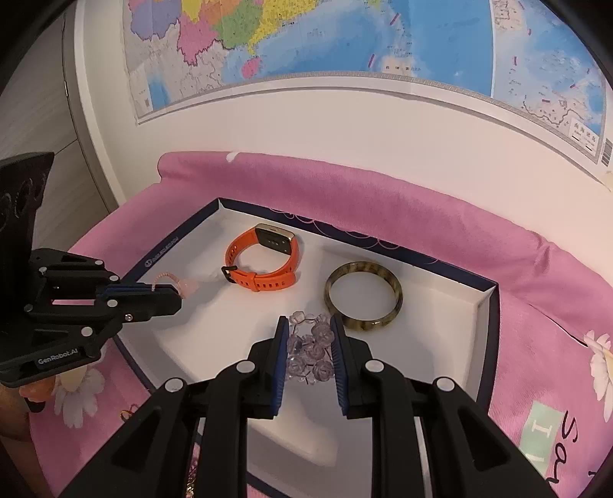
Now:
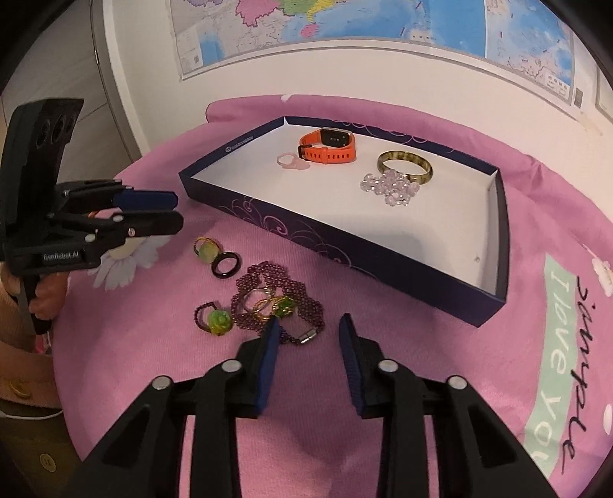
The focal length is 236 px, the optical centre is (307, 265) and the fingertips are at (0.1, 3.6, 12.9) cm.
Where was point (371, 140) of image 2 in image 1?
[321, 243]
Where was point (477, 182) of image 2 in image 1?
[466, 297]
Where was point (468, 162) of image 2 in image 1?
[456, 277]
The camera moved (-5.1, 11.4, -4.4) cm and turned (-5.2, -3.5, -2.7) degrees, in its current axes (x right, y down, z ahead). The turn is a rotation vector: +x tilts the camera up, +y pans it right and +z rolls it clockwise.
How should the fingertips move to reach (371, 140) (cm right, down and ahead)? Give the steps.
Same point in image 1: (321, 243)
Lens distortion: too large to triangulate
Depth by eye ≈ 25.3 cm
Right of the camera ≈ 7.8 cm
Down from the camera ≈ -15.4 cm
Offset = (right, down, depth) - fingertips = (7.8, -15.4, 25.3) - (0.1, 3.6, 12.9) = (7.7, -19.0, 12.4) cm
Would the fingertips close on that exact spot? no
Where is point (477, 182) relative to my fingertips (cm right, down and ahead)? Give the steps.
Same point in image 1: (466, 297)
Lens distortion: too large to triangulate
Depth by eye ≈ 20.2 cm
Right of the camera ≈ 19.2 cm
Down from the camera ≈ -9.4 cm
Offset = (right, down, depth) - fingertips = (19.2, -9.4, 20.2) - (0.1, 3.6, 12.9) = (19.1, -13.0, 7.3) cm
Would the fingertips close on that exact spot? no
